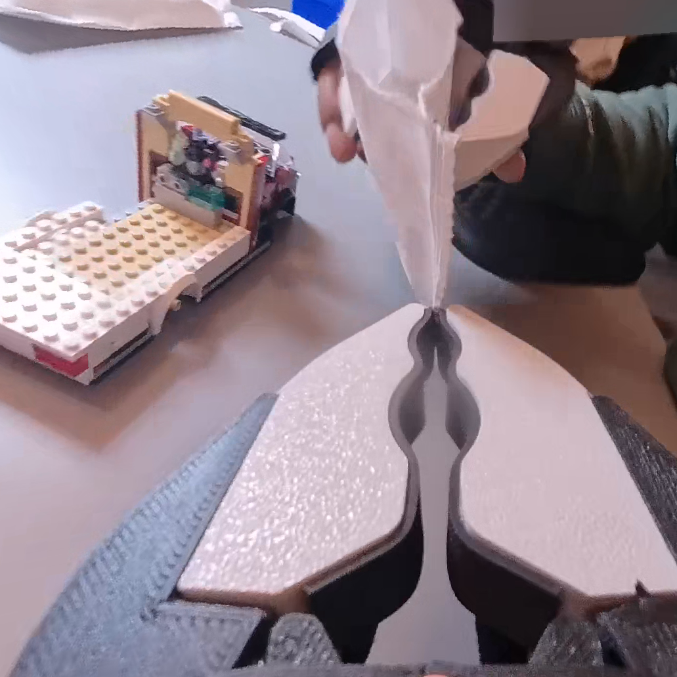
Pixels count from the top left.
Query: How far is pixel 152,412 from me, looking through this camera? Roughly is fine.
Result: I'd estimate 9 in.
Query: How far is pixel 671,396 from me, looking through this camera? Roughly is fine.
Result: I'd estimate 12 in.
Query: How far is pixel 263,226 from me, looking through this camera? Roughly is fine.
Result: I'd estimate 12 in.
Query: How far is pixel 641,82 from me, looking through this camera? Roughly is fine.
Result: I'd estimate 62 in.
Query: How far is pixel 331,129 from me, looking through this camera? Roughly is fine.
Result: I'd estimate 10 in.
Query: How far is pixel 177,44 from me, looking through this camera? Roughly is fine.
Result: I'd estimate 21 in.
